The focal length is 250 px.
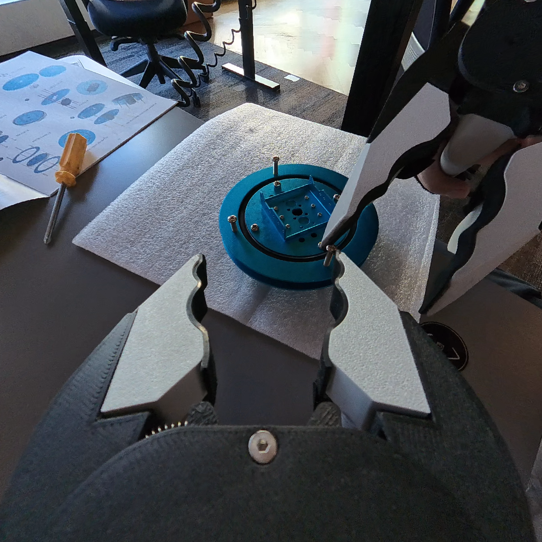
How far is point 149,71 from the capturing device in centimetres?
163.7

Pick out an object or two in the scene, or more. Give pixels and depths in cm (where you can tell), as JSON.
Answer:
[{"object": "raised screw", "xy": [329, 254]}, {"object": "blue disc", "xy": [241, 246], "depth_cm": 17.5}]

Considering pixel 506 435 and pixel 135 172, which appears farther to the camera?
pixel 135 172

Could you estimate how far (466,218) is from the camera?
16.3 cm

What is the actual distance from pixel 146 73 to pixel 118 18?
301 mm

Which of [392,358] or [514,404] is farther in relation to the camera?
[514,404]

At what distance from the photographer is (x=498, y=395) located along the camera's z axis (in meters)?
0.149

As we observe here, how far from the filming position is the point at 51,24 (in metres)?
2.166

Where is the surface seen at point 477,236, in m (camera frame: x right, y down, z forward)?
(0.105, -0.017, 0.126)

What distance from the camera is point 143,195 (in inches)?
9.68

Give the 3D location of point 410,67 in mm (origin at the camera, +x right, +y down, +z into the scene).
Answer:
(76, -110, 136)

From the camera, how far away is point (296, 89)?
1.850 m

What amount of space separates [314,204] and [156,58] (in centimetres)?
207.1

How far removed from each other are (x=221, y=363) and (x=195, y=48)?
55.8 cm

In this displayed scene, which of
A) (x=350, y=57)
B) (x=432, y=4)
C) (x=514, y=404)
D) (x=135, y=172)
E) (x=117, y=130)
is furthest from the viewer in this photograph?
(x=350, y=57)

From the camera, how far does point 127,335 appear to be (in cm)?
8.0

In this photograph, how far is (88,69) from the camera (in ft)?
1.341

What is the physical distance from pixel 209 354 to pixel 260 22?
3.643 m
